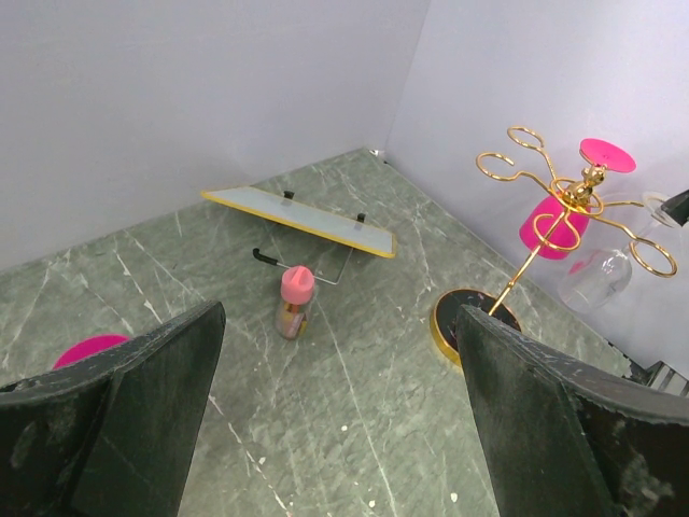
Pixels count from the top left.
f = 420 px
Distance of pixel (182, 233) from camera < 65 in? yes
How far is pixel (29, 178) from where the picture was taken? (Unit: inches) 21.6 in
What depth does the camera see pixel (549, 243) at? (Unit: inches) 23.2 in
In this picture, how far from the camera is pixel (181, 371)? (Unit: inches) 4.4 in
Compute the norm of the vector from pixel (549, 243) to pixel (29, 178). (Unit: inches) 27.9 in
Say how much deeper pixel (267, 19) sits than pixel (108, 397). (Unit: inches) 21.2 in
